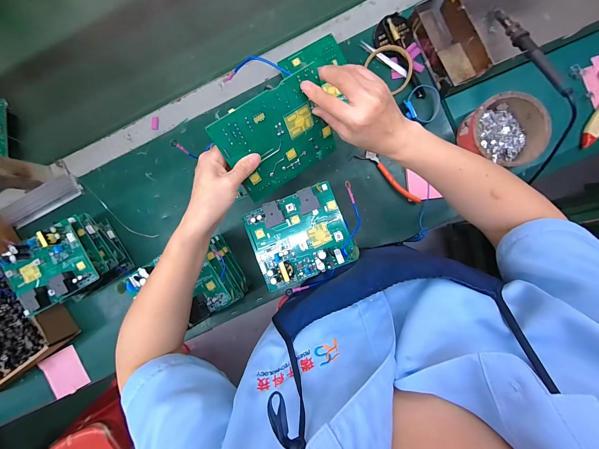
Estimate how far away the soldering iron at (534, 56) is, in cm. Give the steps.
Edge pixels: (493, 11), (571, 91)
True size parallel to the image plane ≈ 18.1 cm
Apparent size = √((571 − 493)² + (91 − 11)²) = 112 px
Focal length ≈ 260 px
Distance = focal length × true size ÷ apparent size = 260 × 18.1 ÷ 112 = 42.0 cm
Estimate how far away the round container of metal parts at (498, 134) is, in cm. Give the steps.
Edge pixels: (457, 130), (552, 129)
True size parallel to the image plane ≈ 16.8 cm
Apparent size = √((552 − 457)² + (130 − 129)²) = 95 px
Distance = focal length × true size ÷ apparent size = 260 × 16.8 ÷ 95 = 46.0 cm
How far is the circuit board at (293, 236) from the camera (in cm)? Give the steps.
Edge pixels: (255, 256), (345, 221)
True size parallel to the image plane ≈ 13.0 cm
Apparent size = √((345 − 255)² + (256 − 221)²) = 97 px
Distance = focal length × true size ÷ apparent size = 260 × 13.0 ÷ 97 = 34.8 cm
